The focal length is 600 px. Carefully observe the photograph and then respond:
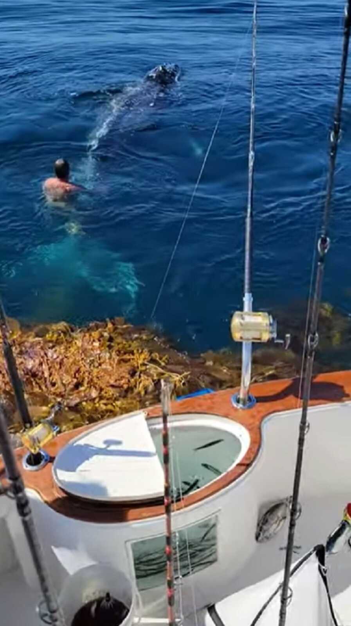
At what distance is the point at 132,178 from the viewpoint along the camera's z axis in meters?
13.9

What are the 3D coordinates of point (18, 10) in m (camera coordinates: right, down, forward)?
(-7.42, -14.27, 28.12)

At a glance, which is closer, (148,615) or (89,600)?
(89,600)

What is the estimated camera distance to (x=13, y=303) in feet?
34.1

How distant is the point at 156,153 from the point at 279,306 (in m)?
6.33

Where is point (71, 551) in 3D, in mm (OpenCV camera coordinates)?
(-779, 1778, 4445)

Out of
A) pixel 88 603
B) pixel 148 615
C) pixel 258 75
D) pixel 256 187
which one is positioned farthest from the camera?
pixel 258 75

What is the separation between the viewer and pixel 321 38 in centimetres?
2381

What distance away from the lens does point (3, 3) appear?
2898 centimetres

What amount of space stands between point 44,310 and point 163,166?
5799 mm

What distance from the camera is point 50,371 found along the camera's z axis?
337 inches

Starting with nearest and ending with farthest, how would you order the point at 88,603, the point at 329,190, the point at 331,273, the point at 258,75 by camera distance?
the point at 329,190 → the point at 88,603 → the point at 331,273 → the point at 258,75

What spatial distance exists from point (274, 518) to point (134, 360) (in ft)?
13.1

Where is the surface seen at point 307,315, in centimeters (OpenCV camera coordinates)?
(222, 5, 1002)

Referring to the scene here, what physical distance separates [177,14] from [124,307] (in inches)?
869

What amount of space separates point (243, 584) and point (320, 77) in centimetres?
1830

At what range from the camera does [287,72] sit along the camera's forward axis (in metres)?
20.1

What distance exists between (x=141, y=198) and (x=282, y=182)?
3334mm

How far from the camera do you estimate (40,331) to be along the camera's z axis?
31.5ft

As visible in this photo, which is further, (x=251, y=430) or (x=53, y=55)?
(x=53, y=55)

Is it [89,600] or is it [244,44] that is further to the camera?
[244,44]

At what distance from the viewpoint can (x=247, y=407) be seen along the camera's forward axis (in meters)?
5.08

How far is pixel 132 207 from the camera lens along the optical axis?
42.4 feet
